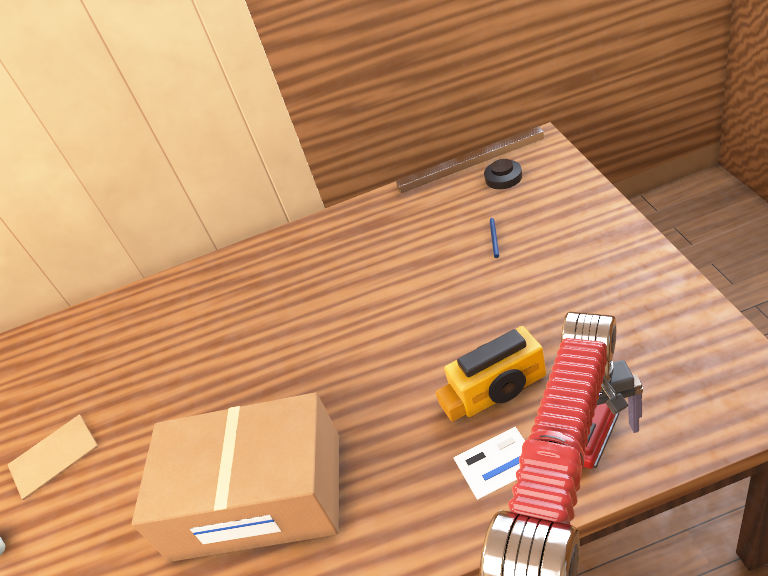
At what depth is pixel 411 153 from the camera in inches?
108.08

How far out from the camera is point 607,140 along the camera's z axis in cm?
297.1

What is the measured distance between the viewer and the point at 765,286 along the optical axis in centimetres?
268.1

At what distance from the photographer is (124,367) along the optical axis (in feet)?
6.919

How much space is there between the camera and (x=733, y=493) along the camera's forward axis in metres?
2.163

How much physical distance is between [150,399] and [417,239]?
906 millimetres

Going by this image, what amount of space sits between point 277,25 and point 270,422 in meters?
1.353

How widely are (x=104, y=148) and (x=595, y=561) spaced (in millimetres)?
2043

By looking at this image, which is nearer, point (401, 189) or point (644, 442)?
point (644, 442)

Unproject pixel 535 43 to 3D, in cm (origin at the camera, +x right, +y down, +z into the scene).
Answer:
(55.2, -89.0, 259.9)

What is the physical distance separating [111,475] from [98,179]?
43.30 inches

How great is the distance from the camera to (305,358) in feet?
6.410

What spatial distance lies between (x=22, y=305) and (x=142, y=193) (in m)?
0.660

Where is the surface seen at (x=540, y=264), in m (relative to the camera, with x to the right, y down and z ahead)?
(0.436, -0.065, 1.988)

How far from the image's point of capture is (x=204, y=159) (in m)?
2.523

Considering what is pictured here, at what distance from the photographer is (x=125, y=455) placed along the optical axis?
73.45 inches

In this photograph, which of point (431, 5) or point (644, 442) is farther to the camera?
point (431, 5)

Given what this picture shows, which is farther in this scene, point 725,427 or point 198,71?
point 198,71

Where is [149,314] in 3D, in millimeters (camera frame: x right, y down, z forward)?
(-741, 84, 2256)

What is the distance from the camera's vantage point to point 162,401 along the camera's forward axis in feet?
6.468

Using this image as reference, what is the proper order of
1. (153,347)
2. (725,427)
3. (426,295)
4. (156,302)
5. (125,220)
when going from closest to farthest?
(725,427)
(426,295)
(153,347)
(156,302)
(125,220)

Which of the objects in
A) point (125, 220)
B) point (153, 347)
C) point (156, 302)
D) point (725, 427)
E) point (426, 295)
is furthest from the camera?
point (125, 220)

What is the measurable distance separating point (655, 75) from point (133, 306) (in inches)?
84.92
